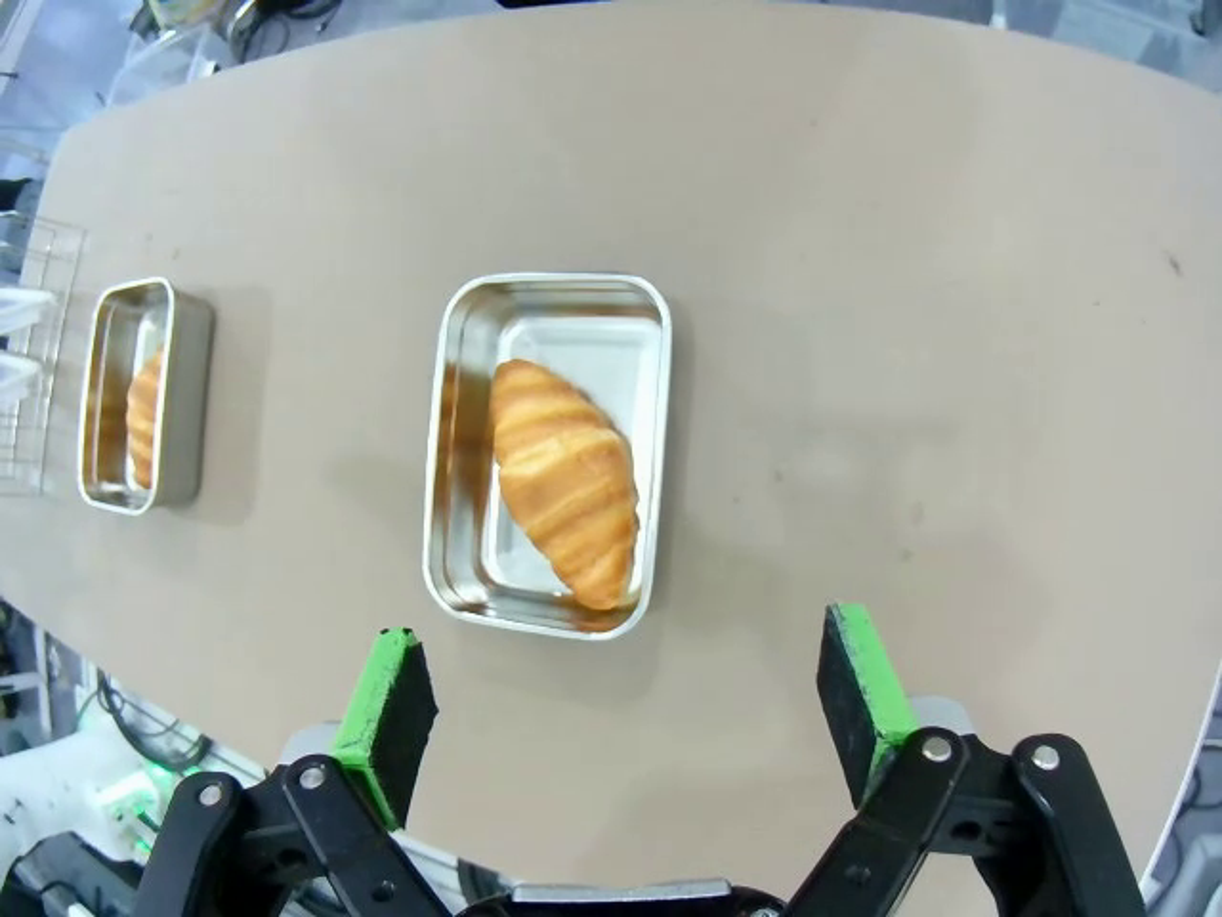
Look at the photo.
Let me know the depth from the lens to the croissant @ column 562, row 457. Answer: 34.8 cm.
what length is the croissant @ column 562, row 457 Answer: 12.8 cm.
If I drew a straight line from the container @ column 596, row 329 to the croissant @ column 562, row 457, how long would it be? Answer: 8.8 cm.
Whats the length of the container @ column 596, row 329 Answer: 18.9 cm.
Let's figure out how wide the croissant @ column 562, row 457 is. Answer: 6.8 cm.
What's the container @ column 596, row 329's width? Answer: 12.4 cm.
